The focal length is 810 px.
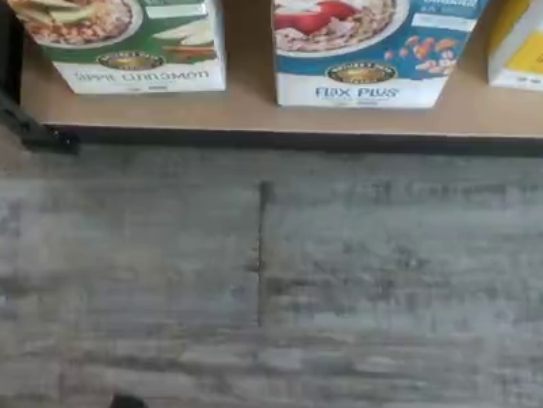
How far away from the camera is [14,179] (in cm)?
75.6

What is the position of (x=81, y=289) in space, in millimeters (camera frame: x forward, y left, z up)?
(737, 173, -78)

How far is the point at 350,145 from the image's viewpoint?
2.378 feet

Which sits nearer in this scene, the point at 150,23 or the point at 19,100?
the point at 150,23

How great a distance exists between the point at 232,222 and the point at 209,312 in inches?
3.30

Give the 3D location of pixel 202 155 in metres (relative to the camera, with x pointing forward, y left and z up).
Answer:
(0.753, 0.064, 0.045)

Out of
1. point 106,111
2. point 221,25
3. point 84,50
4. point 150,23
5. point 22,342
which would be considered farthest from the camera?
point 22,342

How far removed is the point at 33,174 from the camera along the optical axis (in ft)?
2.481

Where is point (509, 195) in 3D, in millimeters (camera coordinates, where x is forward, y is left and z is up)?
(736, -211, 7)

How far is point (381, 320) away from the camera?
0.721 meters

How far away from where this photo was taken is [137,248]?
741mm

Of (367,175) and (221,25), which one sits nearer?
(221,25)

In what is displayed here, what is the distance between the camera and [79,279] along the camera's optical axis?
0.738 m

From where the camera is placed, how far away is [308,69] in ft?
1.934

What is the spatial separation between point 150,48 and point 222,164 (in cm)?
19.5

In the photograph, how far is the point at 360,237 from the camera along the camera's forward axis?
0.734m

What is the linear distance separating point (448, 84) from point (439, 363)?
23.8cm

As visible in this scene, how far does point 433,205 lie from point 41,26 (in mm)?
374

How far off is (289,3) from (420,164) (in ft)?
0.951

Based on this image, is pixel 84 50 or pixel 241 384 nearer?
pixel 84 50

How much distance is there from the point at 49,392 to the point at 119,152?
228mm

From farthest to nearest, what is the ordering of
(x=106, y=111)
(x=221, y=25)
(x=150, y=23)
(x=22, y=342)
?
1. (x=22, y=342)
2. (x=106, y=111)
3. (x=221, y=25)
4. (x=150, y=23)

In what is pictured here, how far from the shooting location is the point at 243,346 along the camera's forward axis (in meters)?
0.722
